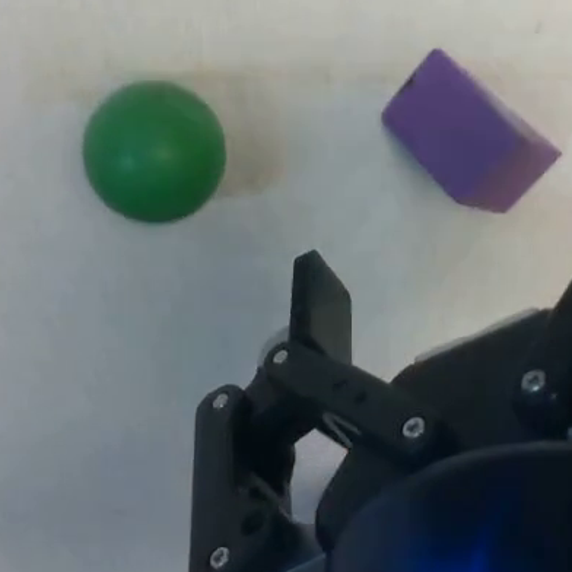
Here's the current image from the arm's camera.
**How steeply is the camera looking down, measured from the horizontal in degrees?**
60 deg

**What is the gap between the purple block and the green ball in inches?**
2 inches

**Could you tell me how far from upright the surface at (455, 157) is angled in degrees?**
45 deg

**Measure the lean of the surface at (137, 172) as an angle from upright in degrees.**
83 deg

